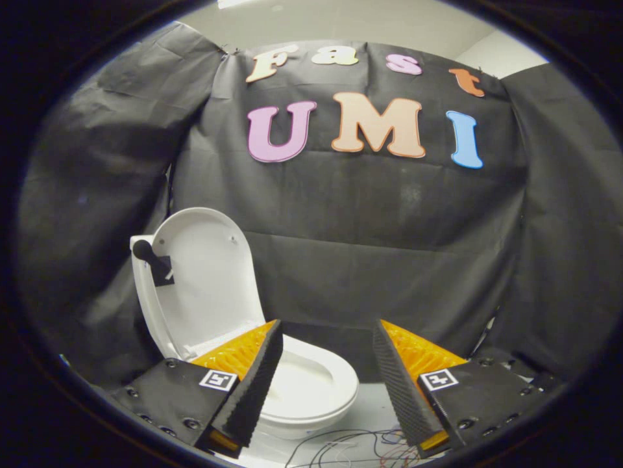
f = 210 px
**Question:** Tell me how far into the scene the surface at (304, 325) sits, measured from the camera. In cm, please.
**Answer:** It's about 77.7 cm away.

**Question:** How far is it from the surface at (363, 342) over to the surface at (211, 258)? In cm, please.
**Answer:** Estimated: 67.3 cm.

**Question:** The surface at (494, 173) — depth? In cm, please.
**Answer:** That's 59.3 cm.

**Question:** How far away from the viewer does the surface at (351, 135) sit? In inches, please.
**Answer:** Somewhere near 26.8 in.

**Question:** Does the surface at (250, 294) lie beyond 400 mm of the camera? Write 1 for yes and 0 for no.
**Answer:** 1

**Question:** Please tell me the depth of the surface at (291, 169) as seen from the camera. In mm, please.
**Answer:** It's 758 mm away.

